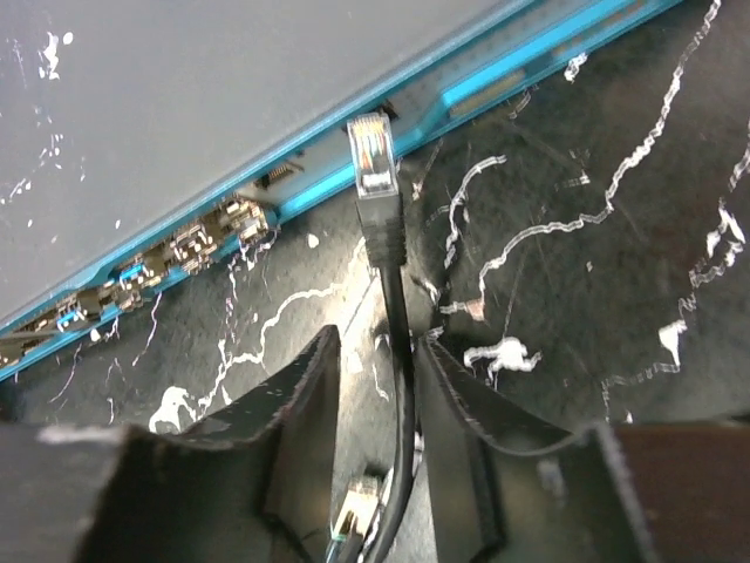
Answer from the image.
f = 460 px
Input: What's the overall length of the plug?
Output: 4.2 cm, roughly.
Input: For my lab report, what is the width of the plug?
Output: It measures about 1.1 cm.
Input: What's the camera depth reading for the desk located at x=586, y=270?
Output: Roughly 14.2 cm.
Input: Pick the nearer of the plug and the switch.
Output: It's the plug.
